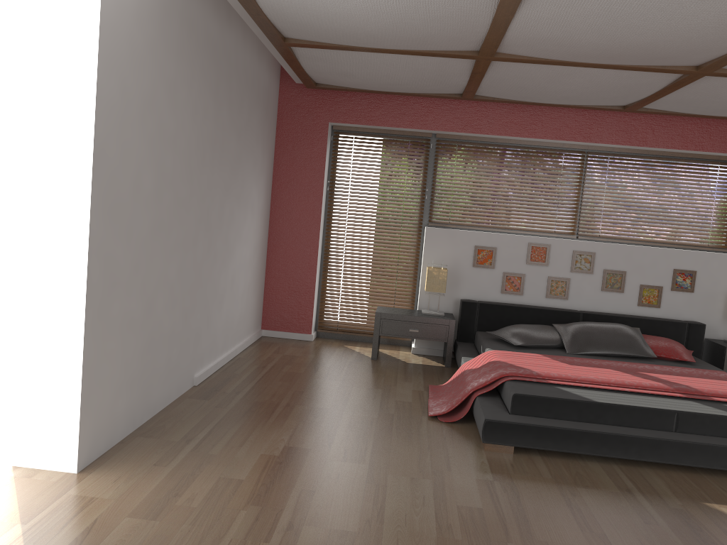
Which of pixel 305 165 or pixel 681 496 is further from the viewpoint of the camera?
pixel 305 165

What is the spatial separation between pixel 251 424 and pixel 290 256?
2673 mm

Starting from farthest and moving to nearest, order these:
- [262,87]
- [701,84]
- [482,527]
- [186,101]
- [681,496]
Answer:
[262,87] > [701,84] > [186,101] > [681,496] > [482,527]

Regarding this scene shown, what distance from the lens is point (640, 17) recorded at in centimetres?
310

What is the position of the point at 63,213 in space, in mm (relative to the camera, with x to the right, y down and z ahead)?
(-1284, -251, 2695)

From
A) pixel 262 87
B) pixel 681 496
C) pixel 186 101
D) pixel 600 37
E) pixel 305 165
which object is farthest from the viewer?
pixel 305 165

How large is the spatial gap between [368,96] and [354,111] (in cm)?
19

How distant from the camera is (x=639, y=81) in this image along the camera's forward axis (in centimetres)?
442

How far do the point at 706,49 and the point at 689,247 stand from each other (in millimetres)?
2840

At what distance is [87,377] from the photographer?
9.19ft

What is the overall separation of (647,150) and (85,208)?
16.7 ft

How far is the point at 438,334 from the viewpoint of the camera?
5.49 metres

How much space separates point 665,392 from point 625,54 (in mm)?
2057

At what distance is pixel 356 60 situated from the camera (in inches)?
178

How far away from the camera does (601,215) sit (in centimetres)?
606

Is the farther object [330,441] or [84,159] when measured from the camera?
[330,441]

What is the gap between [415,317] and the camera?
5.49m

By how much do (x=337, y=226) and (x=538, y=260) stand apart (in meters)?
1.94

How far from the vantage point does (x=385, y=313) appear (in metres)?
5.50

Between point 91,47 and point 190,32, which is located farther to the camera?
point 190,32

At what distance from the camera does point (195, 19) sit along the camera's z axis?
3.68 m

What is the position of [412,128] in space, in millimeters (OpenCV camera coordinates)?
(455, -1346, 5893)

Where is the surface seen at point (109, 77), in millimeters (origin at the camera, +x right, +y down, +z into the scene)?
(-1106, -849, 2744)
